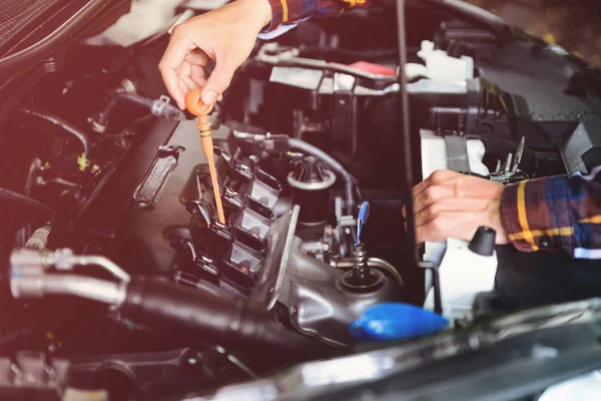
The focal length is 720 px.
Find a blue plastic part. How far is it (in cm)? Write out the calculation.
Pixel: (397, 323)
Endpoints: (351, 325), (448, 321)
Size in the image = √((448 - 351)² + (325 - 321)²) = 97 px
True size ≈ 11.3 cm
Depth = focal length × true size / size in the image = 720 × 11.3 / 97 = 83.9 cm
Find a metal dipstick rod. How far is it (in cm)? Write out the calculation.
Pixel: (206, 142)
Endpoints: (193, 89), (223, 224)
Size in the image = √((223 - 193)² + (224 - 89)²) = 138 px
True size ≈ 18.9 cm
Depth = focal length × true size / size in the image = 720 × 18.9 / 138 = 98.6 cm
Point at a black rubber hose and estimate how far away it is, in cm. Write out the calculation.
Pixel: (209, 319)
Endpoints: (127, 295), (326, 353)
Size in the image = √((326 - 127)² + (353 - 295)²) = 207 px
True size ≈ 21.3 cm
Depth = focal length × true size / size in the image = 720 × 21.3 / 207 = 74.1 cm
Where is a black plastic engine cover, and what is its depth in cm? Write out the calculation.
Pixel: (136, 221)
Endpoints: (112, 259), (190, 120)
Size in the image = √((190 - 112)² + (259 - 120)²) = 159 px
True size ≈ 20.7 cm
Depth = focal length × true size / size in the image = 720 × 20.7 / 159 = 93.7 cm
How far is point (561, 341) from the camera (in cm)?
75.0
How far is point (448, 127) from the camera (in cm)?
126.3
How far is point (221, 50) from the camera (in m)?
1.082
